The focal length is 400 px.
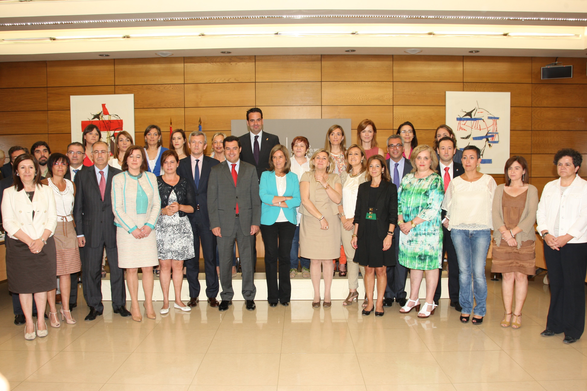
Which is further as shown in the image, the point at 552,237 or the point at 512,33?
the point at 512,33

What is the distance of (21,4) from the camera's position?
5.57 metres

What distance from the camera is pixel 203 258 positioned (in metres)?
4.81

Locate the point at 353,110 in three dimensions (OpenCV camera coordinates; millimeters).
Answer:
(1172, -1657, 7715)

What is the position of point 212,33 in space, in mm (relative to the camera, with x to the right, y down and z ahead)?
(-1418, -2837, 6918)

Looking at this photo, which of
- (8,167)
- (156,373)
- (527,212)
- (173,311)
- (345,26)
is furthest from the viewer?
(345,26)

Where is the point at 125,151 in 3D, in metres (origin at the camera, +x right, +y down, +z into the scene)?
(-2.13, -0.56, 5.02)

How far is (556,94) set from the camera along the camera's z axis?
7949mm

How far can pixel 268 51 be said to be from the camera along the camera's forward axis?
7.34m

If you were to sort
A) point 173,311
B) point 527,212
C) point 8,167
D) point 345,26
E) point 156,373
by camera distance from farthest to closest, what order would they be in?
point 345,26
point 8,167
point 173,311
point 527,212
point 156,373

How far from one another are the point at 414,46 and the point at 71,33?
241 inches

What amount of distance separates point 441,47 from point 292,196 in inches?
183

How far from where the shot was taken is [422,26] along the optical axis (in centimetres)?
691

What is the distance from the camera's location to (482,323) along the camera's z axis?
3984 mm

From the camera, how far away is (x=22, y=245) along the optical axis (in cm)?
368

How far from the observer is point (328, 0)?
538 centimetres

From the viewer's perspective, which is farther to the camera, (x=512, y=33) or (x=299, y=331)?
(x=512, y=33)

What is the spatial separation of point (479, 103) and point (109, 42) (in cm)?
708

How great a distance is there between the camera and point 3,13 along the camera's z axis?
5562mm

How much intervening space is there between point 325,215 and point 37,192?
9.31 ft

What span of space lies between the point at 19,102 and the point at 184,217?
604cm

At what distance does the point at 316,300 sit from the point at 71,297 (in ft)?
9.15

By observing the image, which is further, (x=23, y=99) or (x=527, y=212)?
(x=23, y=99)
